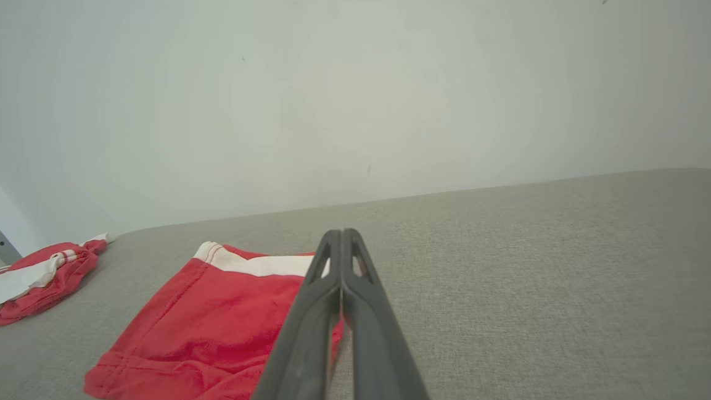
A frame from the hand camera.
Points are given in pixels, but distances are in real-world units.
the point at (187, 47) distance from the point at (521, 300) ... 67.7 centimeters.
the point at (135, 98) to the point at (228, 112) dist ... 22.5 centimeters.
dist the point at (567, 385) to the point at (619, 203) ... 23.8 centimeters.
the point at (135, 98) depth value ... 65.4 centimeters.
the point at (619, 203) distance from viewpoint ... 31.1 centimeters.
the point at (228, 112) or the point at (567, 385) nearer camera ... The point at (567, 385).
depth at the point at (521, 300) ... 21.9 centimeters.
